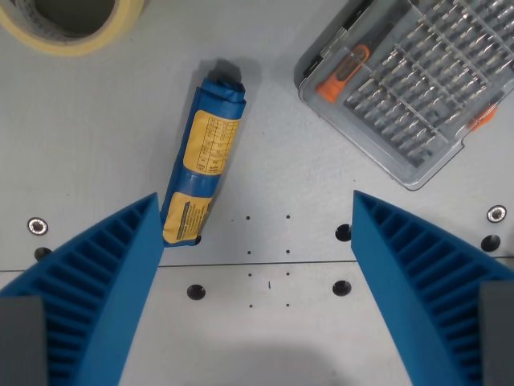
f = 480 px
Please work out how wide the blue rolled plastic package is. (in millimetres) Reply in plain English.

The blue rolled plastic package is approximately 37 millimeters in width.

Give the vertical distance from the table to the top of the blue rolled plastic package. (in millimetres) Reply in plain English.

The top of the blue rolled plastic package is 31 millimeters above the table.

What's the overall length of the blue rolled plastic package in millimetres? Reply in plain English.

The longest measurement of the blue rolled plastic package is around 146 millimeters.

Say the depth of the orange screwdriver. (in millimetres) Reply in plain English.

The z-distance from the camera to the orange screwdriver is 370 millimeters.

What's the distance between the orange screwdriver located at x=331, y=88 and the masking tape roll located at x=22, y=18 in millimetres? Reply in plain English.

The vector from the orange screwdriver located at x=331, y=88 to the masking tape roll located at x=22, y=18 has a length of 220 millimeters.

